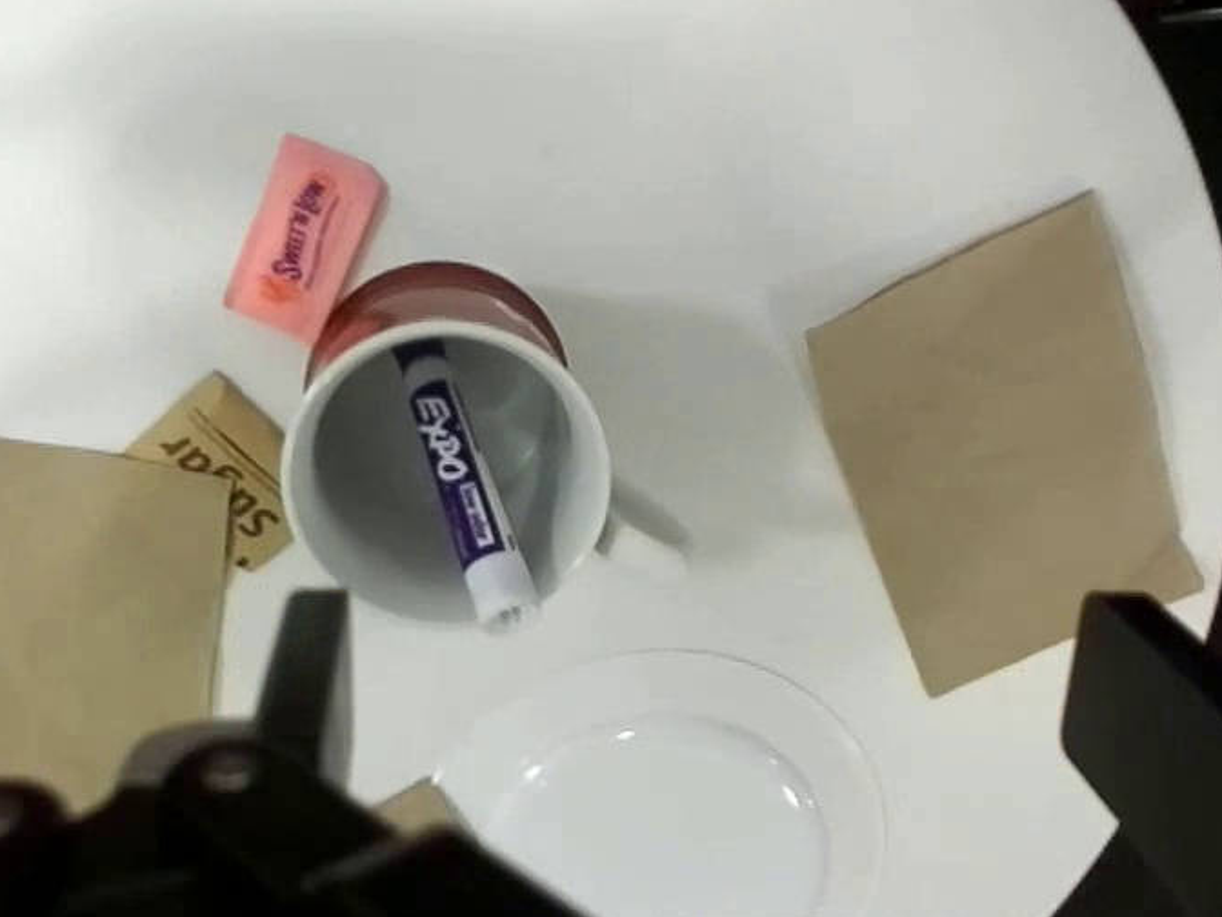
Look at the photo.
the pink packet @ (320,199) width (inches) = 1.3
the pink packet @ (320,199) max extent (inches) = 2.4
